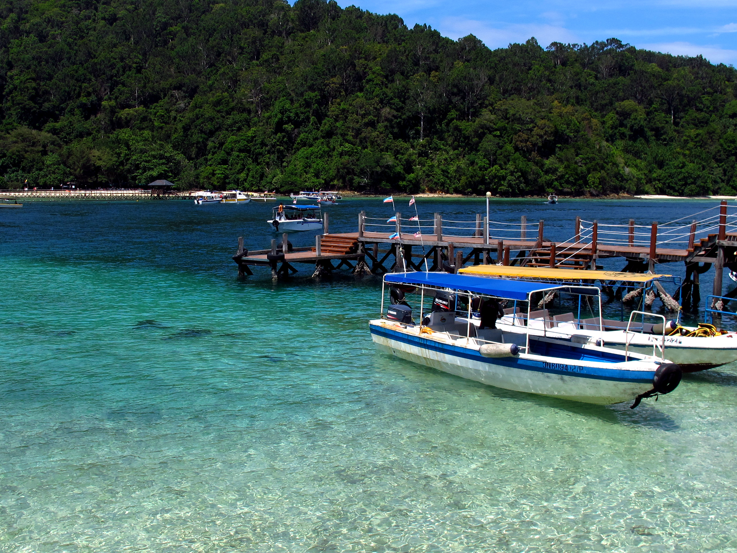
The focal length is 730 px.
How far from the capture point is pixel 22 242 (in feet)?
198

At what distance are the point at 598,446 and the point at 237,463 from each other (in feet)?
24.0

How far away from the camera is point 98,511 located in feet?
38.5

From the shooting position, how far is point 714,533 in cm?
1161

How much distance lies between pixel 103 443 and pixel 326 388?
242 inches

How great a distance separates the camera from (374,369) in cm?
2086

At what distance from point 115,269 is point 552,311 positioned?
25.9 meters

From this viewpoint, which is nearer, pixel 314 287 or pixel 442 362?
pixel 442 362

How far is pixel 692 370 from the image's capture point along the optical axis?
65.2 ft

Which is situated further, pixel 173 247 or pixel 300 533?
pixel 173 247

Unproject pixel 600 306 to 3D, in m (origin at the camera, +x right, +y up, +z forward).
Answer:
(5.63, -0.73, 18.23)

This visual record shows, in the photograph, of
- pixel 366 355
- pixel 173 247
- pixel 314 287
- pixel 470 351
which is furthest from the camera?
pixel 173 247

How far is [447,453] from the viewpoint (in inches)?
576

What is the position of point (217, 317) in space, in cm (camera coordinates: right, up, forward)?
(-589, -159, 2828)

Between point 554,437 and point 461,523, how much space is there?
4.62 meters

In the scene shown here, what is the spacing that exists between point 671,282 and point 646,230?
37548 millimetres

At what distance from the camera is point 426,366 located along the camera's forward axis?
68.3 feet

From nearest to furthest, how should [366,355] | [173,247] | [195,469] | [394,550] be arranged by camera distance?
[394,550] < [195,469] < [366,355] < [173,247]

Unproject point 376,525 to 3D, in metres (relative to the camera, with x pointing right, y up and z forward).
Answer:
(0.11, -3.93, 11.55)

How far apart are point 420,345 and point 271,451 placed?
7175 mm

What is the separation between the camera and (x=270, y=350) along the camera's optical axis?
22.9 meters

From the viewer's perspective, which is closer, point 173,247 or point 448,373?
point 448,373

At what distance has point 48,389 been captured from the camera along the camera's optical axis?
18158 millimetres
